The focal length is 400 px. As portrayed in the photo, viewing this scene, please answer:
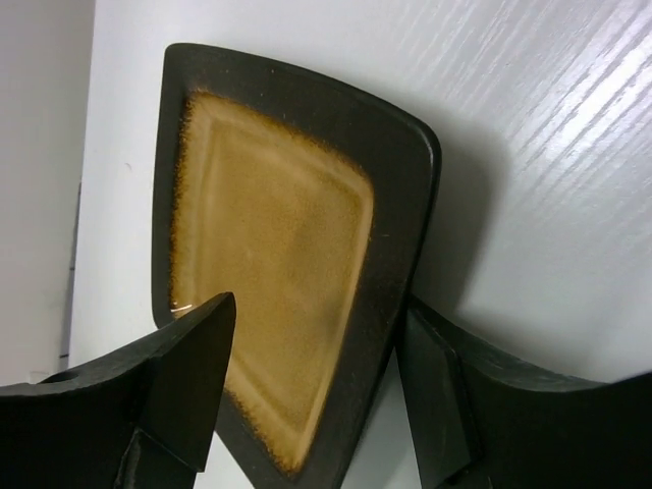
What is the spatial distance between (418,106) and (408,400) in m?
0.096

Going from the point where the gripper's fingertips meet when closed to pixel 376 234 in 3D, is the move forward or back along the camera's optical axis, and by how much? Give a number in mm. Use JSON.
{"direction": "back", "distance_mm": 23}

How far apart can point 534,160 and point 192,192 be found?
0.601 ft

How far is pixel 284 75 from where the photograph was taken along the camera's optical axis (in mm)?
147

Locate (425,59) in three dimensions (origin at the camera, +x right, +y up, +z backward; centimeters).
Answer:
(3.2, 6.2, -13.3)

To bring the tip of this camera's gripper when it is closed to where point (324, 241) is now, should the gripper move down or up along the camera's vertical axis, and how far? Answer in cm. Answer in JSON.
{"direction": "up", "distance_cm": 2.1}

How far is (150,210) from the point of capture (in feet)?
1.074

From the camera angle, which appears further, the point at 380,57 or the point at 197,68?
the point at 197,68

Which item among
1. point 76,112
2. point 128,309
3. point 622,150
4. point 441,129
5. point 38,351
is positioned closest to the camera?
point 622,150

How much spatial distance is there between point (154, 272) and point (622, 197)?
0.258 meters

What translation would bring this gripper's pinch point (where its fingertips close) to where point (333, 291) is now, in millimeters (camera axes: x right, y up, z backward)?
(7, 1, -15)

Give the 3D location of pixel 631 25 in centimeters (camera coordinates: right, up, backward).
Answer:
(7.2, 5.2, -9.4)

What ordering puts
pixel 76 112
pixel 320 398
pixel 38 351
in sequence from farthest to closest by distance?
pixel 38 351, pixel 76 112, pixel 320 398

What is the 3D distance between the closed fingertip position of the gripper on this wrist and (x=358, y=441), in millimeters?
57

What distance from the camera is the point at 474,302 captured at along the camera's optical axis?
13.1 cm

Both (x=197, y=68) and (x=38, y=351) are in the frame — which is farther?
(x=38, y=351)

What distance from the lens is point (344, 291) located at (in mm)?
158

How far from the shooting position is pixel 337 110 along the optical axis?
0.432ft

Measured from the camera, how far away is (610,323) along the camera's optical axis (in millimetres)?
104

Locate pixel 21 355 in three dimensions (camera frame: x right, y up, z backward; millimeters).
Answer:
(-608, -214, -790)

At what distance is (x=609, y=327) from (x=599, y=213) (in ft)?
0.099

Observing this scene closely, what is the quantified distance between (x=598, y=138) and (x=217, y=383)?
125 millimetres

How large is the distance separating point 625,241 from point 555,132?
3.3cm

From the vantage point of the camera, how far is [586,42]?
10.1 cm

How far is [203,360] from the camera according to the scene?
0.108 metres

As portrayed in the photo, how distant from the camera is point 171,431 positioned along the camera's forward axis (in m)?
0.087

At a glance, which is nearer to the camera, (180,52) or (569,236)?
(569,236)
